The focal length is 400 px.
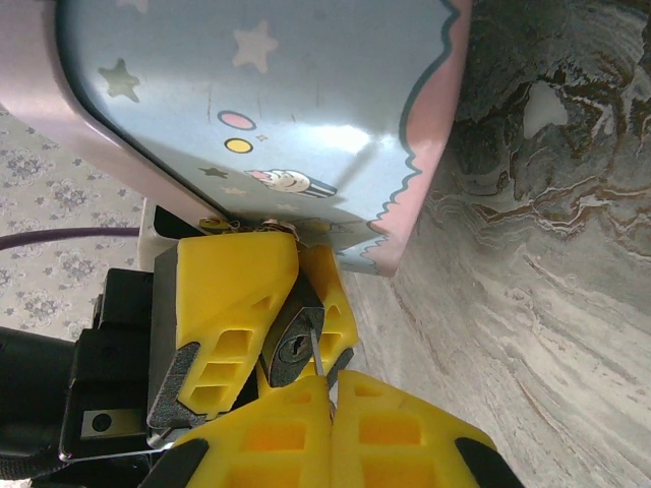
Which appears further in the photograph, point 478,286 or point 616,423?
point 478,286

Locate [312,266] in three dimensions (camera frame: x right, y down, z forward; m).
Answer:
(-0.004, 0.007, 0.118)

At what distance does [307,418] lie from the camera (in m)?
0.07

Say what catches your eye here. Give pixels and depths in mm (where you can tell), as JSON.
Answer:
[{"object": "padlock", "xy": [290, 336], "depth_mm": 115}, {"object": "key", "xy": [317, 360], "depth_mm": 122}, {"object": "tin", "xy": [264, 112]}]

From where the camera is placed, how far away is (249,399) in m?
0.14

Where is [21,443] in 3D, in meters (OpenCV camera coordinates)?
(-0.136, 0.089, 0.175)

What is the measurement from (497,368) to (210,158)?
0.530ft

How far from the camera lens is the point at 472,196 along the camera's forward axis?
187 mm

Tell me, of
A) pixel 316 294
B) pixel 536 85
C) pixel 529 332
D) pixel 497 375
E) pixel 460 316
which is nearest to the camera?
pixel 316 294

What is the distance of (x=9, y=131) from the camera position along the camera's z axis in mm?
637

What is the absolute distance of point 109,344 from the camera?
0.482ft

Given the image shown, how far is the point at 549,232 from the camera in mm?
137

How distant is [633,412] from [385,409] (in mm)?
88

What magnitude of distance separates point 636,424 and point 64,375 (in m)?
0.23

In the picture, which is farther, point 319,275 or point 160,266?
point 160,266

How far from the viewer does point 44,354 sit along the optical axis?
18.9 cm

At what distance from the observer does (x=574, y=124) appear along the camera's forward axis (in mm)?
120

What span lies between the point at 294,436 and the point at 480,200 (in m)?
0.14
